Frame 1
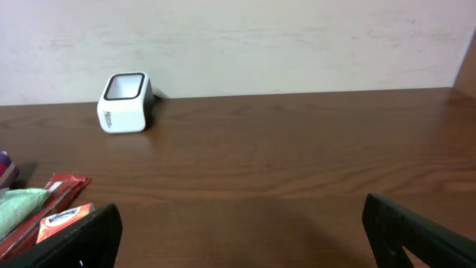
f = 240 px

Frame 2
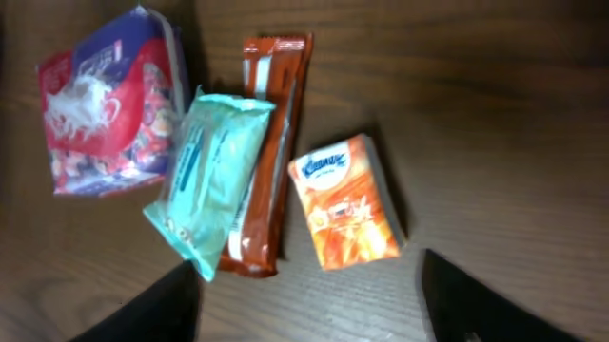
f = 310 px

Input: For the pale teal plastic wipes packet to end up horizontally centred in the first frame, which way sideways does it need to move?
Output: Right.
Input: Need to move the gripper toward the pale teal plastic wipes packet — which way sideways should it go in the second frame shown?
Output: Left.
